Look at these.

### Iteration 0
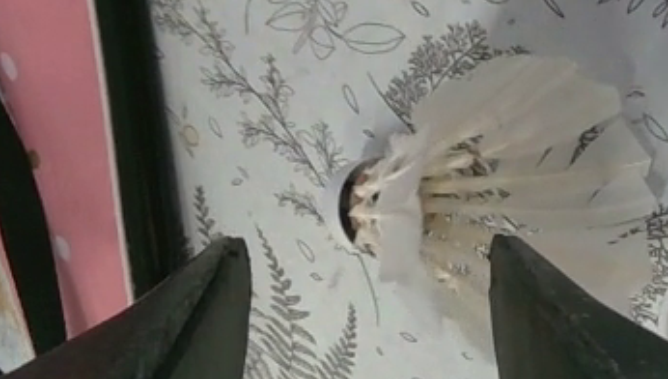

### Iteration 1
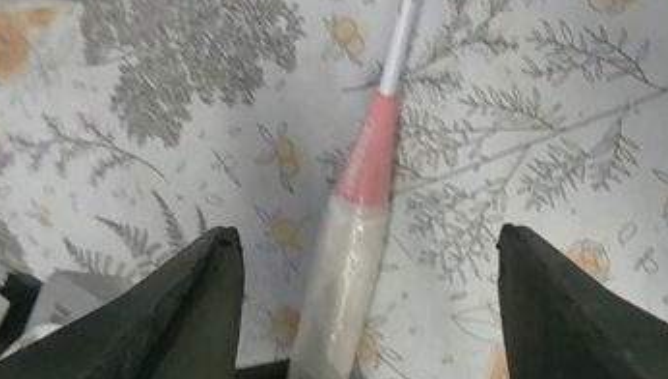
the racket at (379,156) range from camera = 33.8cm.
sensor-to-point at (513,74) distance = 31.1cm.
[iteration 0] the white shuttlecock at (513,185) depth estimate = 20.1cm.
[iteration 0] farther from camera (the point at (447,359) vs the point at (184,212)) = The point at (184,212).
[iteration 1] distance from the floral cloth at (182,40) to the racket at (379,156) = 11.6cm.
